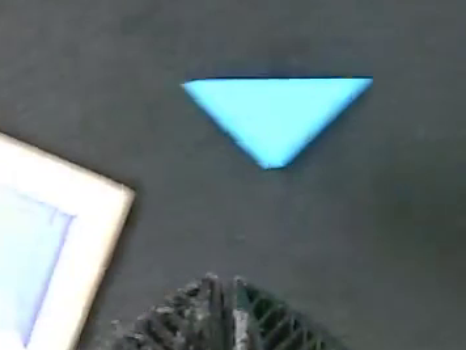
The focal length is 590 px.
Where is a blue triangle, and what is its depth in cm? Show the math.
Pixel: (272, 117)
Opposite edges: (277, 79), (278, 167)
Apparent size = sqrt((278 - 277)**2 + (167 - 79)**2) = 88 px
Real size ~ 2.4 cm
Distance = focal length * real size / apparent size = 590 * 2.4 / 88 = 16.1 cm
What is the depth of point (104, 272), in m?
0.177
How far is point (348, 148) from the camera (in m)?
0.172
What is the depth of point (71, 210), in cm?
17.1
